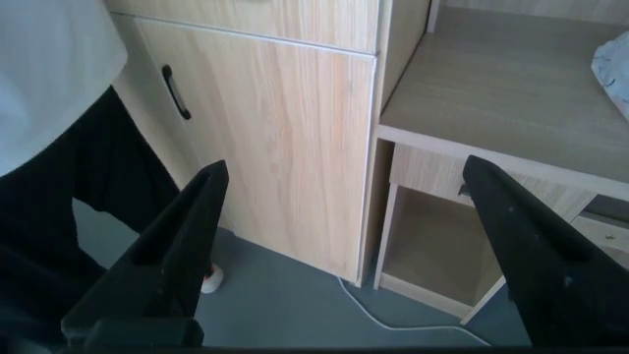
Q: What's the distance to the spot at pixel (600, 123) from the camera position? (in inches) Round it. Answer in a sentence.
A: The z-distance from the camera to the spot at pixel (600, 123) is 19 in.
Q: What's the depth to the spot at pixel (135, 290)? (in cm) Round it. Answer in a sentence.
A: From where the picture was taken, the spot at pixel (135, 290) is about 7 cm away.
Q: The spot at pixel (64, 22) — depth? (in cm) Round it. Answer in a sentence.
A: In this image, the depth of the spot at pixel (64, 22) is roughly 43 cm.
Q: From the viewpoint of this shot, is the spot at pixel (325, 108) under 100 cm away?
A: yes
